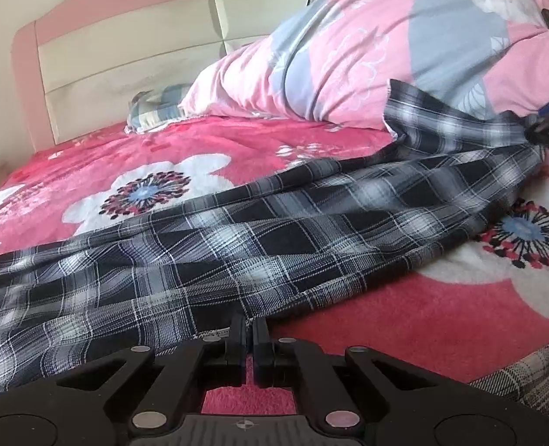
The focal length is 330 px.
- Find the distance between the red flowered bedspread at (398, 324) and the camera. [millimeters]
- About 150 millimeters from the camera.
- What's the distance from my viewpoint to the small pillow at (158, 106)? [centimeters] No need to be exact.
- 76 centimeters or so.
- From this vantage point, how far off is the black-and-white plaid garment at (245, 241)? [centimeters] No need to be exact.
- That's 22 centimeters.
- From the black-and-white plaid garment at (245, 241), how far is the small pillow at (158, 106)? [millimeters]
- I'd say 674 millimeters.
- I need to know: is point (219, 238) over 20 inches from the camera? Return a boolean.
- false
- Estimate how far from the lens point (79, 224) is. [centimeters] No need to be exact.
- I'd estimate 33 centimeters.
